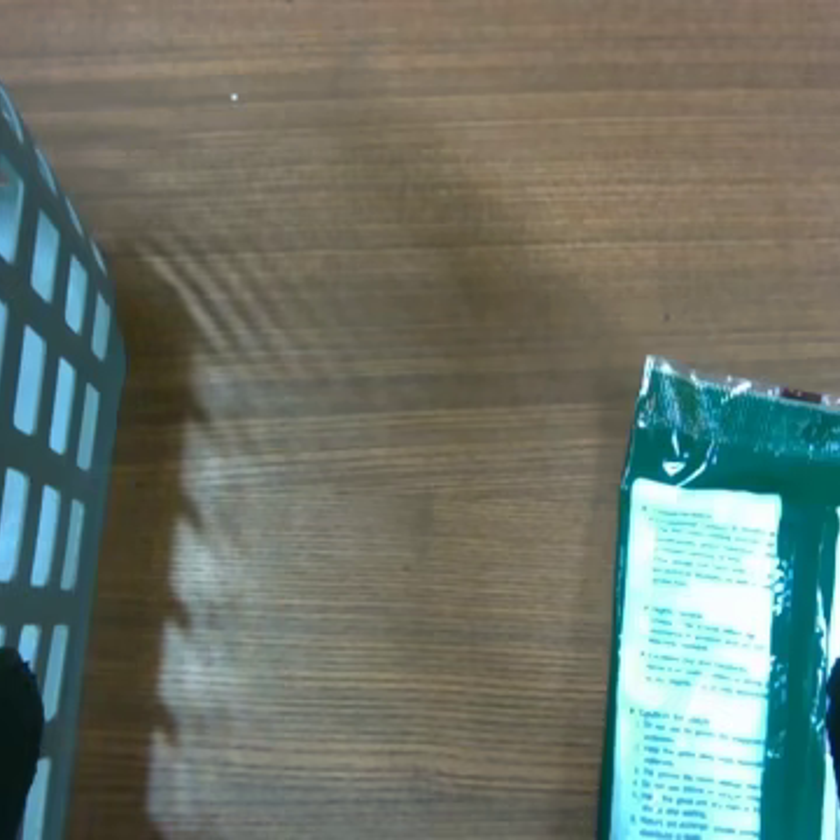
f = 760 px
end effector lateral offset to the package = 0.129 m to the right.
the package offset from the jaw tips along pointing direction = 0.145 m.
